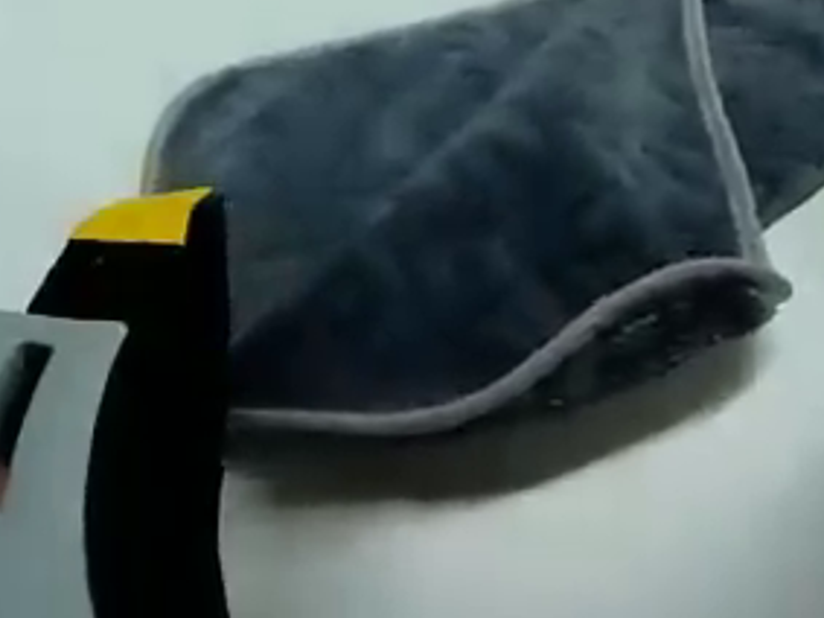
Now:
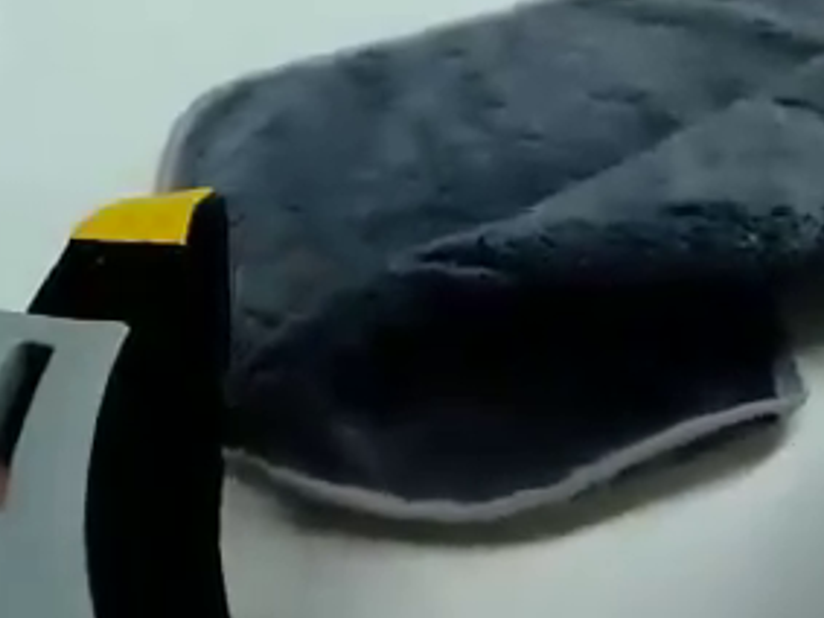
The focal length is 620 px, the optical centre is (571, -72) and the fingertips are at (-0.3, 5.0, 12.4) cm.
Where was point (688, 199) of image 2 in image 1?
[678, 196]
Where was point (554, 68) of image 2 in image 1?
[551, 64]
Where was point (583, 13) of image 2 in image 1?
[582, 7]
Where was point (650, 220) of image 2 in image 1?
[638, 216]
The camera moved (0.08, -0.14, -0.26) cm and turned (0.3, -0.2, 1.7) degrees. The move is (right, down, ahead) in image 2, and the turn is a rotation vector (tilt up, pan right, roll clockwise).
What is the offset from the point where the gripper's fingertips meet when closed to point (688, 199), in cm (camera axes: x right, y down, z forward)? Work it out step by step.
Match in image 1: (678, 196)
Lens distortion: too large to triangulate
Depth ≈ 14.0 cm
Right of the camera ≈ 2.9 cm
Down from the camera ≈ 6.7 cm
From the fingertips = (right, down, depth) - fingertips = (2.9, 6.7, 14.0) - (-0.3, 5.0, 12.4) = (3.2, 1.7, 1.6) cm
Would the fingertips close on that exact spot? no
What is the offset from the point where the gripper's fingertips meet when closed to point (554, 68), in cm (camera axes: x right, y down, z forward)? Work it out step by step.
Match in image 1: (551, 64)
Lens distortion: small
Without the rotation = (551, 64) rotated by (-0.3, 0.2, -1.7) degrees = (557, 68)
Parallax in x = 557 - 554 = 3 px, too small to triangulate
Depth ≈ 26.0 cm
Right of the camera = (x - centre x) × depth / focal length = (554 - 571) × 26.0 / 620 = -0.7 cm
Down from the camera = (y - centre y) × depth / focal length = (68 - (-72)) × 26.0 / 620 = 5.9 cm
From the fingertips = (right, down, depth) - fingertips = (-0.7, 5.9, 26.0) - (-0.3, 5.0, 12.4) = (-0.4, 0.9, 13.6) cm
Would the fingertips close on that exact spot? no
